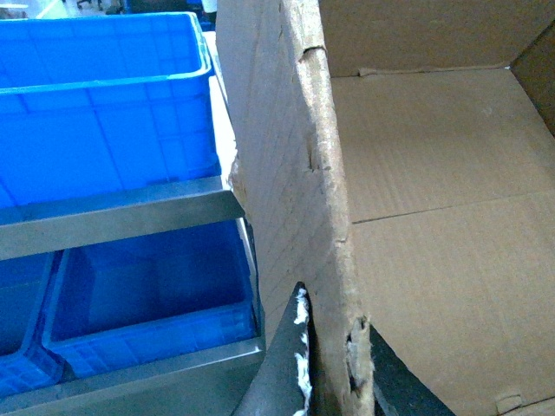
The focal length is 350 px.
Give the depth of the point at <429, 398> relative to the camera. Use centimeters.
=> about 6.1 cm
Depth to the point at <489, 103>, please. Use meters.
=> about 0.358 m
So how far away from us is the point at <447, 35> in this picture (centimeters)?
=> about 31.8 cm
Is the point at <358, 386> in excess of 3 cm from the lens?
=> yes
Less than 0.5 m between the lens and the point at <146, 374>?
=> no
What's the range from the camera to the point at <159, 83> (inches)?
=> about 15.6 in
